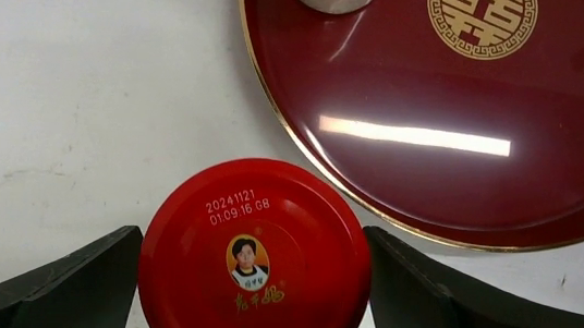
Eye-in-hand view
- the round red tray near (446, 160) L/R of the fingertips: Right
- the round red tray near (446, 160) offset from fingertips along pointing direction: 9.4 cm
- the red lid near (254, 275) lateral offset from jaws: Right by 0.2 cm
